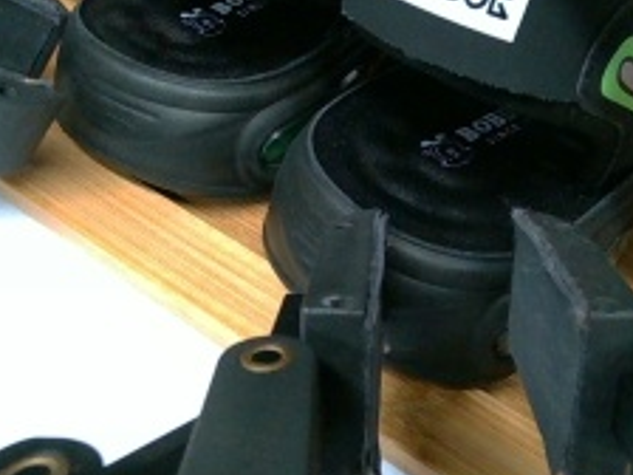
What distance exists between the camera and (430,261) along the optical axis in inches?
3.57

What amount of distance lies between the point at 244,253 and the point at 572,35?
3.31 inches

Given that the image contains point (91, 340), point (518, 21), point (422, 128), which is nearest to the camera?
point (518, 21)

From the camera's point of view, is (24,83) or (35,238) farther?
(35,238)

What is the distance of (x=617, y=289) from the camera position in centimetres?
7.1

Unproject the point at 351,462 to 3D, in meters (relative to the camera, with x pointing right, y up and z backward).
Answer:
(0.004, -0.027, -0.074)

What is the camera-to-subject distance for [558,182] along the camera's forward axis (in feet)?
0.34

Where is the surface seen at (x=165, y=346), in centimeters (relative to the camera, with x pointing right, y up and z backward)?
(-3.2, -2.3, -13.8)

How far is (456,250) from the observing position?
0.09 metres

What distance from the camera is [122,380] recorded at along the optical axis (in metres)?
0.13

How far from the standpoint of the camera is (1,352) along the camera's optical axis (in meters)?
0.14

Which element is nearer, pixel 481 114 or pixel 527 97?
pixel 527 97

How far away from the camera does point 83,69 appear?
0.15 metres

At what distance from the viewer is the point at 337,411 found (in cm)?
7.4

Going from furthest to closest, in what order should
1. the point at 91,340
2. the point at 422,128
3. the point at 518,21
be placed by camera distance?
the point at 91,340
the point at 422,128
the point at 518,21

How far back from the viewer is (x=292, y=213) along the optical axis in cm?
10.8

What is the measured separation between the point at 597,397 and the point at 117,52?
0.402 feet

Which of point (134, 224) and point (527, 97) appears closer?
point (527, 97)

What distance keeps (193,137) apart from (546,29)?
0.263 feet

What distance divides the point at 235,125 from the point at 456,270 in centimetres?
6.8

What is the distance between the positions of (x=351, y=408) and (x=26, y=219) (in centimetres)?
11.8

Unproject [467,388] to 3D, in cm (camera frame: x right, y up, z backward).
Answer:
(2.9, -2.9, -11.6)

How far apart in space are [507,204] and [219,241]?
2.78 inches
